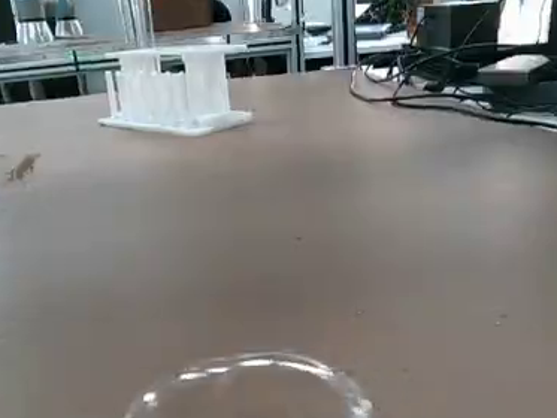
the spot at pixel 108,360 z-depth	24 cm
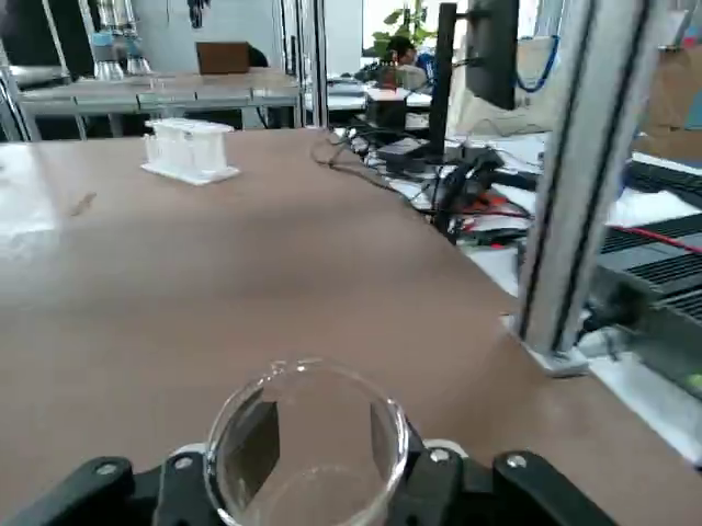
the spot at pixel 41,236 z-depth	61 cm
